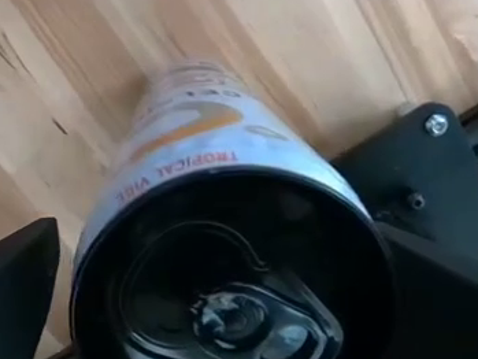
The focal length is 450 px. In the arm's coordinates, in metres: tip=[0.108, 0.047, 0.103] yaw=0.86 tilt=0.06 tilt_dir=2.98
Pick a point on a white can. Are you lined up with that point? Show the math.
White can: at (226, 229)
Spot straight below the gripper: (220, 236)
Offset right in the picture ≈ -0.002 m
Offset up in the picture ≈ 0.019 m
Picture right, in the arm's axes = (cos(yaw), sin(yaw)) = (cos(0.86), sin(0.86)) = (0.652, 0.758)
Picture up, in the arm's axes = (-sin(yaw), cos(yaw)) = (-0.758, 0.652)
Move = offset right · picture right + offset up · picture up = -0.002 · (0.652, 0.758) + 0.019 · (-0.758, 0.652) = (-0.016, 0.011) m
New position = tip + move = (0.108, 0.047) + (-0.016, 0.011) = (0.092, 0.058) m
Distance to move = √((-0.016)² + 0.011²) = 0.019 m
Lined up (within 0.02 m)? 0.019 < 0.02, so yes
